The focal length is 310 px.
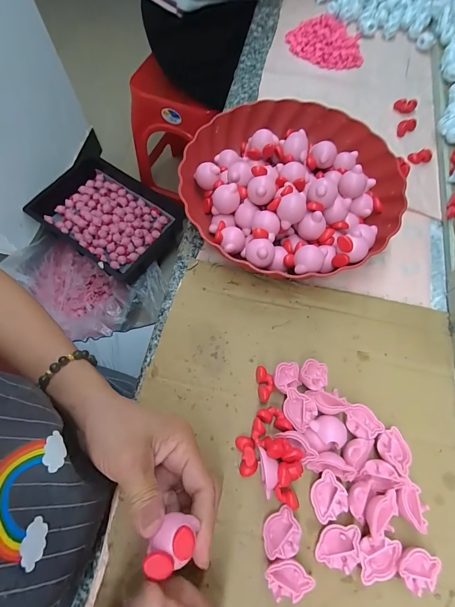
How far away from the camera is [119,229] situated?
3.578ft

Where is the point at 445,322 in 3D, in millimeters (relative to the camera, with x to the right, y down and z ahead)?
(235, 20, 329)

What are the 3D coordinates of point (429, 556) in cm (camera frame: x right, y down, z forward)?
(15.6, 19.6, 23.6)

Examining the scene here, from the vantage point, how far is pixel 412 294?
1.113 ft

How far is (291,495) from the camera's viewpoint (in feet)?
0.815

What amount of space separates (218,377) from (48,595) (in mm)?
181

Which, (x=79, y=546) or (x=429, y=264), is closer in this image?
(x=79, y=546)

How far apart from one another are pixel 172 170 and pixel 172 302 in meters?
1.415

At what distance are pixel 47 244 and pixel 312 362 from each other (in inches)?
43.51

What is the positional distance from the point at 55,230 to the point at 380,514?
1190 millimetres

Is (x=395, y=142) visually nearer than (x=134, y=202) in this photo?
Yes

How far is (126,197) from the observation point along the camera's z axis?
1.147 metres

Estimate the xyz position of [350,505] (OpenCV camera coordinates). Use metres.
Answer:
(0.097, 0.159, 0.241)

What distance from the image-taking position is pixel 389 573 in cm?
23.0

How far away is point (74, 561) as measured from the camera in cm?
18.4

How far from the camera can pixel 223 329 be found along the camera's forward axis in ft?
1.035

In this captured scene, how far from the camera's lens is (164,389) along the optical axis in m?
0.293

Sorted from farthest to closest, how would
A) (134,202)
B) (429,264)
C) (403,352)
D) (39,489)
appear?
1. (134,202)
2. (429,264)
3. (403,352)
4. (39,489)

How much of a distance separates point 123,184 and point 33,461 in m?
1.194

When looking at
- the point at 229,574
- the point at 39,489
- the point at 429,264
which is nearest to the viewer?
the point at 39,489

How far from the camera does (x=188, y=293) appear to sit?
1.087 ft

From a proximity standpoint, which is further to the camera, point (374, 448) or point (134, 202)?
point (134, 202)

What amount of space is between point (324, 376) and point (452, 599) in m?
0.186
